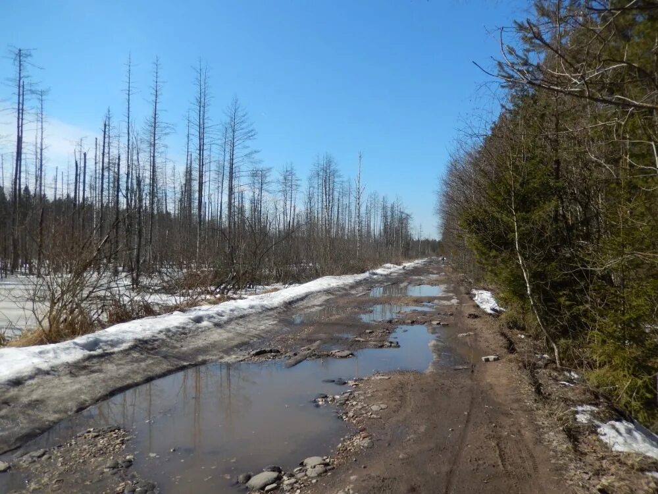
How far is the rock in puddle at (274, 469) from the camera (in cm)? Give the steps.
Endpoints: (264, 468), (282, 471)
Real size ≈ 17.4 cm
Size in pixels = √((282 − 264)² + (471 − 468)²) = 18 px
Focal length ≈ 430 px
Distance = focal length × real size / size in pixels = 430 × 17.4 / 18 = 415.7 cm
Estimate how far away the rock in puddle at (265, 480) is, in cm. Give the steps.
Endpoints: (246, 488), (279, 472)
Real size ≈ 31.9 cm
Size in pixels = √((279 − 246)² + (488 − 472)²) = 37 px
Distance = focal length × real size / size in pixels = 430 × 31.9 / 37 = 370.7 cm
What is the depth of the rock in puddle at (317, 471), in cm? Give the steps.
Endpoints: (306, 475), (326, 467)
Real size ≈ 19.9 cm
Size in pixels = √((326 − 306)² + (475 − 467)²) = 22 px
Distance = focal length × real size / size in pixels = 430 × 19.9 / 22 = 389.0 cm
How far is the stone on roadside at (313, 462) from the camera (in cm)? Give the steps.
Endpoints: (303, 464), (324, 458)
Real size ≈ 21.3 cm
Size in pixels = √((324 − 303)² + (464 − 458)²) = 22 px
Distance = focal length × real size / size in pixels = 430 × 21.3 / 22 = 416.3 cm
